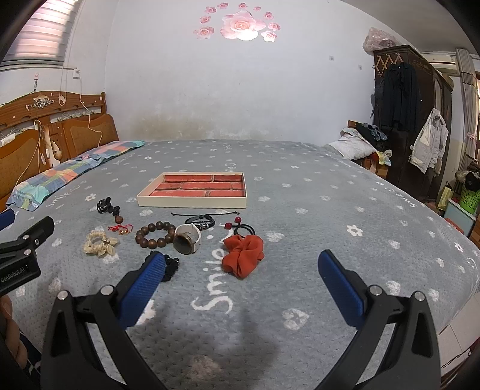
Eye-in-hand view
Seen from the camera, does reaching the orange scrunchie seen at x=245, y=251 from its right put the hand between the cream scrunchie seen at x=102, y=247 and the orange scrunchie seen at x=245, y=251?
no

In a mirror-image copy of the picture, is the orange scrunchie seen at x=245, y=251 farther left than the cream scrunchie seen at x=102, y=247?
yes

